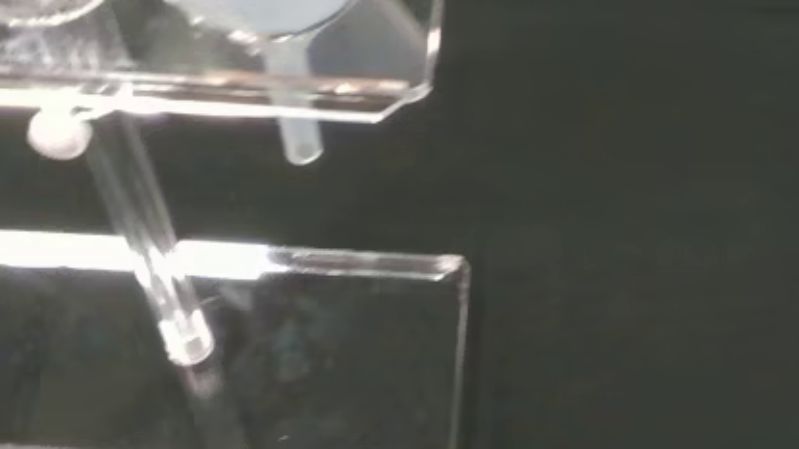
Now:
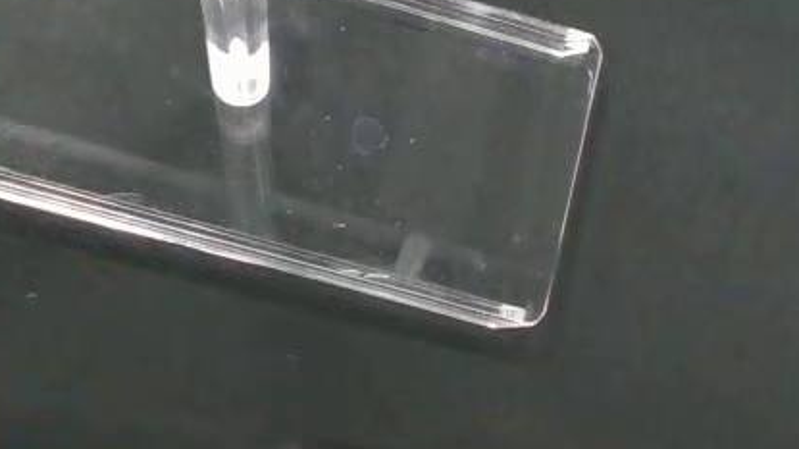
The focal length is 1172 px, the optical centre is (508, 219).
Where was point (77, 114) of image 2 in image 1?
[70, 398]
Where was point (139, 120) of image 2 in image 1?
[117, 392]
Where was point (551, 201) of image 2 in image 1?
[445, 384]
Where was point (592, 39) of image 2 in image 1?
[461, 259]
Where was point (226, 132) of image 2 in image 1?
[185, 385]
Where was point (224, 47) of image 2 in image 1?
[167, 317]
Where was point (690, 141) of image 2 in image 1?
[549, 317]
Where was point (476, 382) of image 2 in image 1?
out of view
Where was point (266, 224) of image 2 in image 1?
[223, 448]
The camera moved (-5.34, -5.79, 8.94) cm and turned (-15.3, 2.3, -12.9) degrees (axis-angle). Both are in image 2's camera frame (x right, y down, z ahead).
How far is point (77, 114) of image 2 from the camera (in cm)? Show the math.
Match in image 1: (70, 398)
Lens distortion: small
With the camera's turn undone = (70, 398) rotated by (15.3, -2.3, 12.9) degrees = (19, -24)
Disparity in y = -24 - 114 = -138 px
Pixels from centre = -24 - 219 = -243 px
Depth = (focal length * move down - pixels from centre * move ahead) / disparity = (1172 * (-5.79) - (-243) * 8.94) / (-138) = (-6785.88 - (-2172.42)) / (-138) = -4613.46 / (-138) = 33.4 cm
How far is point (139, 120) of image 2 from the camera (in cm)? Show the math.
Match in image 1: (117, 392)
Lens distortion: small
With the camera's turn undone = (117, 392) rotated by (15.3, -2.3, 12.9) degrees = (68, -19)
Disparity in y = -19 - 120 = -139 px
Pixels from centre = -19 - 219 = -238 px
Depth = (focal length * move down - pixels from centre * move ahead) / disparity = (1172 * (-5.79) - (-238) * 8.94) / (-139) = (-6785.88 - (-2127.72)) / (-139) = -4658.16 / (-139) = 33.5 cm
